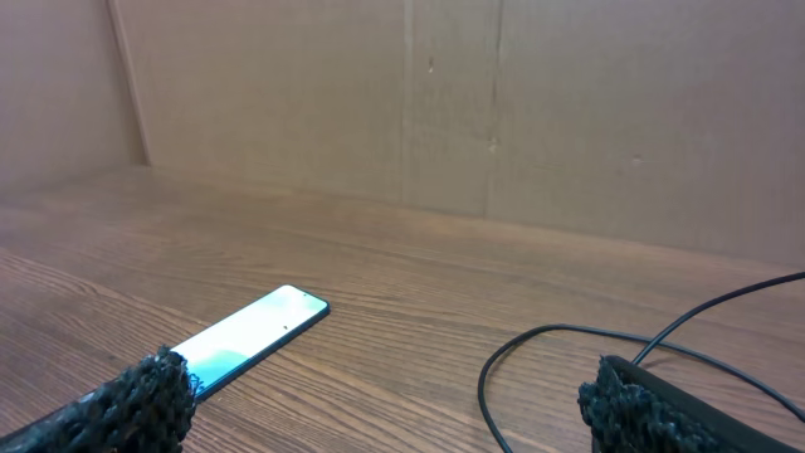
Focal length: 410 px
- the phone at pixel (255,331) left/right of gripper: Left.
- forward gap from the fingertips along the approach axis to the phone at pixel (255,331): 24.5 cm.
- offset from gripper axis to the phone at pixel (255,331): 14.1 cm left, 18.9 cm down.
